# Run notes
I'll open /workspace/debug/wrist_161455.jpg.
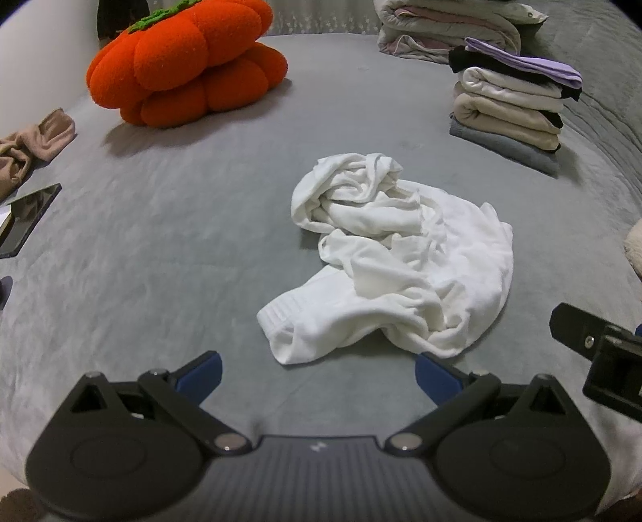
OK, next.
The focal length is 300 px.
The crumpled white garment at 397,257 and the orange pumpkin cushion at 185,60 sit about 43 cm from each other.
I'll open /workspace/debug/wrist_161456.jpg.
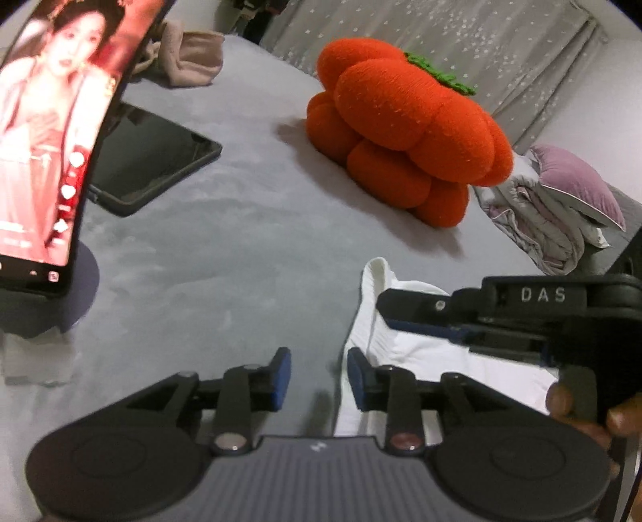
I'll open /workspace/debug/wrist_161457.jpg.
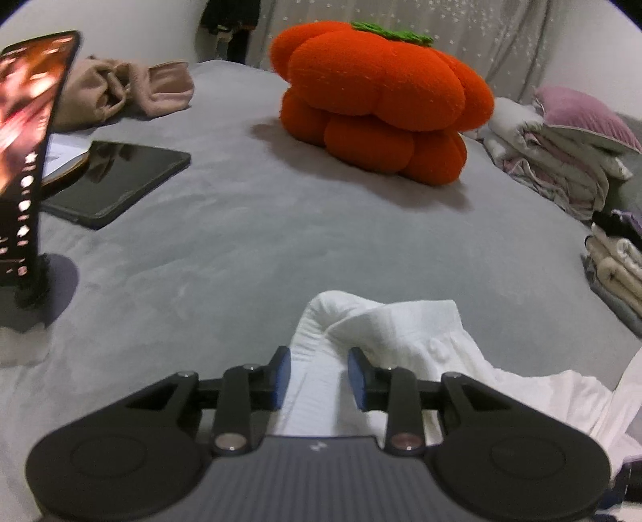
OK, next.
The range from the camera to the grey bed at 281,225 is 27 cm.
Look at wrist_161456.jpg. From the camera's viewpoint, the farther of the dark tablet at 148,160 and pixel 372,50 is pixel 372,50.
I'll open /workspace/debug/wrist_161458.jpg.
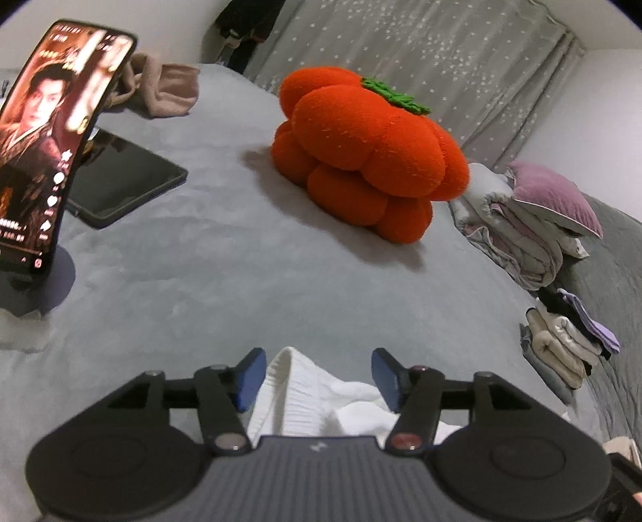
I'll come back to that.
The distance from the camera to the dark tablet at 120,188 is 26 cm.
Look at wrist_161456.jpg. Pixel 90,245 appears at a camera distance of 16 cm.
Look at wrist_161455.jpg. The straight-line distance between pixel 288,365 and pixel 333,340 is 4 cm.
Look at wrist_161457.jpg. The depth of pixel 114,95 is 38 cm.
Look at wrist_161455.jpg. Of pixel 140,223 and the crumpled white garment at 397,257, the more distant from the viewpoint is pixel 140,223.
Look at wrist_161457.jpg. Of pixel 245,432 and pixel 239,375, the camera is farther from pixel 239,375.
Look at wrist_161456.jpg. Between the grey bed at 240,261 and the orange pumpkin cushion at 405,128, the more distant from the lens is the orange pumpkin cushion.
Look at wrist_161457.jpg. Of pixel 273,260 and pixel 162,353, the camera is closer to pixel 162,353.
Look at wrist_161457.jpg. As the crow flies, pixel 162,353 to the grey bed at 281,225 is 16 cm.
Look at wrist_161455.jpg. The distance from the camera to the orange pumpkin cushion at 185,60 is 33 cm.
